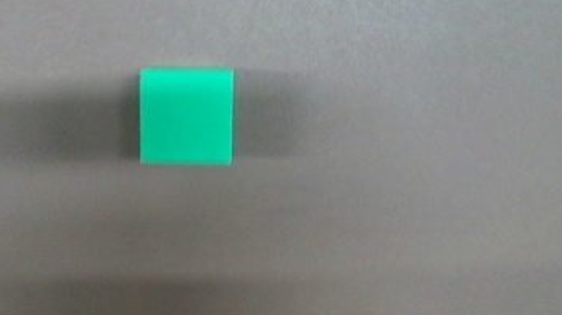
**Question:** How broad is the green cube near (x=187, y=105) in inches? Digits only.
**Answer:** 1.4

